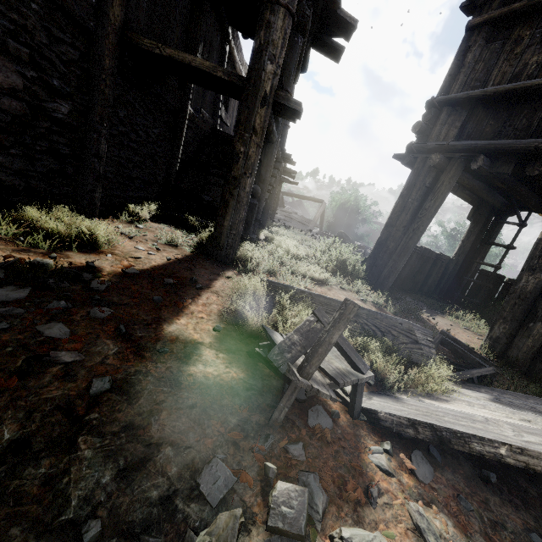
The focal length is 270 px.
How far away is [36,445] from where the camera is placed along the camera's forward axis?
1.06 metres

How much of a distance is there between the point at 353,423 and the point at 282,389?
1.54 ft

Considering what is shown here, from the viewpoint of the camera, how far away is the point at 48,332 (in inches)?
61.0

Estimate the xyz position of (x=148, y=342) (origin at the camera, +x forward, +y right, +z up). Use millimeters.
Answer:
(1770, -799, -467)

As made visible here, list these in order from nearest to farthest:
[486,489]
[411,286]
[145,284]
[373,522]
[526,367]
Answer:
[373,522] < [486,489] < [145,284] < [526,367] < [411,286]

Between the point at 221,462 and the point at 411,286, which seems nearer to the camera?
the point at 221,462

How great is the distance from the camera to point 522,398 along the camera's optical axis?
2322 mm

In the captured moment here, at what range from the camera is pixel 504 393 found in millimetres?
2406

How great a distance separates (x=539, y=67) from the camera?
4.09 metres

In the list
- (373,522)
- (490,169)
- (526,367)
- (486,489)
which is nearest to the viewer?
(373,522)

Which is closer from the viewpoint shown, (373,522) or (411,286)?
(373,522)

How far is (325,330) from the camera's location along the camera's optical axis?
1396 millimetres

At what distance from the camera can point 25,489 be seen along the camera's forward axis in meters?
0.95

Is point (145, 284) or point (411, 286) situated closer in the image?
point (145, 284)

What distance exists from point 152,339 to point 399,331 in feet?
7.18

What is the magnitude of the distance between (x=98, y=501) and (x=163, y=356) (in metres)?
0.77

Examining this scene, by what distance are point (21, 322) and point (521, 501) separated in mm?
3001

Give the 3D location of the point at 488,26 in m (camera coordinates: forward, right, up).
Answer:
(4.76, 3.81, 4.29)

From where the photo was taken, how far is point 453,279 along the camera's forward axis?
7.74 meters

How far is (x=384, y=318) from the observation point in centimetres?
268

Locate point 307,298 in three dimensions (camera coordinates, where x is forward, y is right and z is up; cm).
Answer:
(283, 38, -29)

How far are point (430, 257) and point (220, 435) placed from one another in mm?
7161

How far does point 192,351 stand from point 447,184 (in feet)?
17.4
